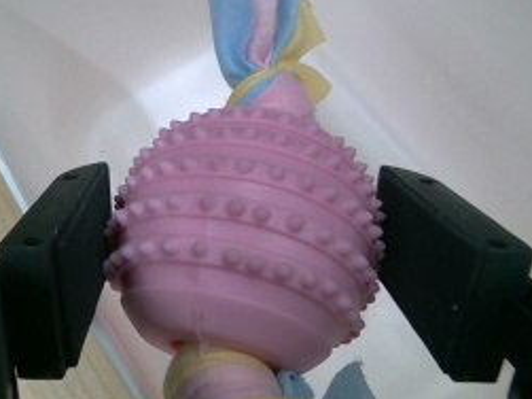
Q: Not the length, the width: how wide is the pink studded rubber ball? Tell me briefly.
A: Somewhere near 5.3 centimetres.
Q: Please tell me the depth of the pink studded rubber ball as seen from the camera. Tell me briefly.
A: 7.8 centimetres from the camera.
